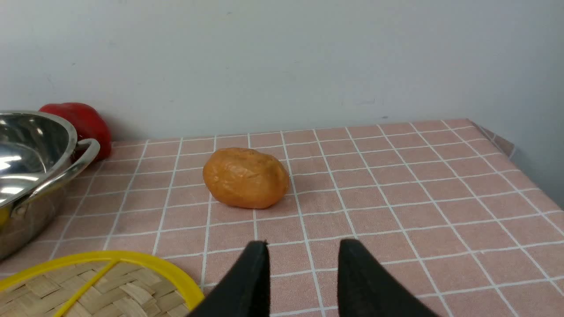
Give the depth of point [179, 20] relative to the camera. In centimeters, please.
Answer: 46.8 centimeters
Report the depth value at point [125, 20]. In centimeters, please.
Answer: 46.3 centimeters
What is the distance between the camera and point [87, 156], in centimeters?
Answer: 37.2 centimeters
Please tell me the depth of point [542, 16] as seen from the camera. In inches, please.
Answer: 19.5 inches
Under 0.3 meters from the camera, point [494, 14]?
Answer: No
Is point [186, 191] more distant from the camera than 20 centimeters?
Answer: Yes
